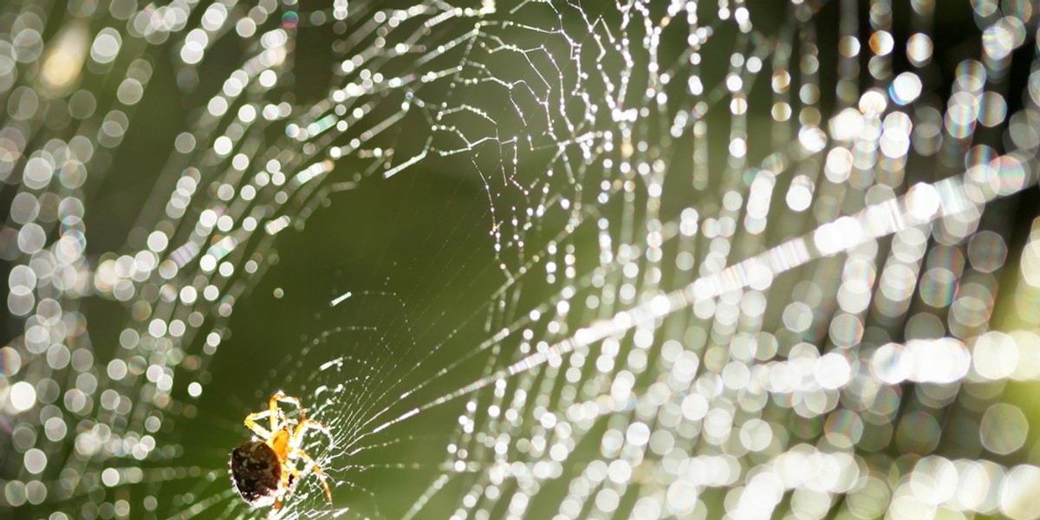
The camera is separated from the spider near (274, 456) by 17.2 cm.
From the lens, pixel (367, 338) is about 19.1 cm away.
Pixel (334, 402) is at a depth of 19.5 cm.
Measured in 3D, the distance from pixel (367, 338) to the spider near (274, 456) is 2.7 cm.
